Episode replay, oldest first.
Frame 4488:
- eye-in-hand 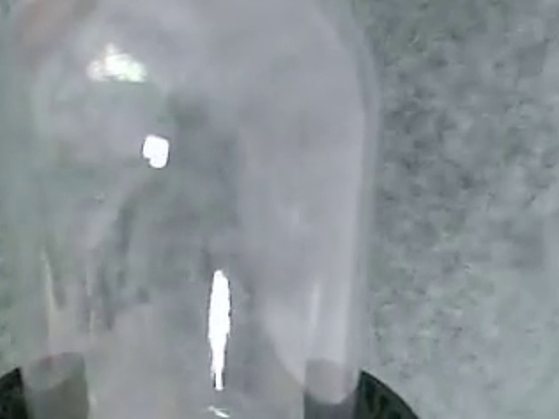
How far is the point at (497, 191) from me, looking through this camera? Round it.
22 centimeters
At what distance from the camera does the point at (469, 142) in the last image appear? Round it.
21 centimeters
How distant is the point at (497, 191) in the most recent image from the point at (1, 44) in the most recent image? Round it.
13 centimeters
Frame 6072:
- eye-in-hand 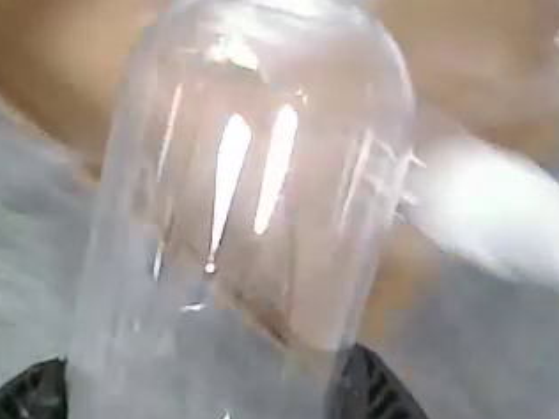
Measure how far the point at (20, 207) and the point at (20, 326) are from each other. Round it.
4 centimeters
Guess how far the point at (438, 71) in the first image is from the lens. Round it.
20 centimeters
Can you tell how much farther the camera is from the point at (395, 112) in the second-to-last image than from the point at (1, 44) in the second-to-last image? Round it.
4 centimeters
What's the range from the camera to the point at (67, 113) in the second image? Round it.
27 centimeters
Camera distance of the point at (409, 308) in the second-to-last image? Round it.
21 centimeters
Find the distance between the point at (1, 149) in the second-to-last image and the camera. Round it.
16 centimeters
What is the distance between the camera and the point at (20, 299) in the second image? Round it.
26 centimeters
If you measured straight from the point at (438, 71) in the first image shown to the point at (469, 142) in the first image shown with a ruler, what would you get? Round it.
2 centimeters
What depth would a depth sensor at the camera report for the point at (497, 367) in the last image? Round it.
31 centimeters
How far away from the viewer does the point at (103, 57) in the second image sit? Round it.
27 centimeters
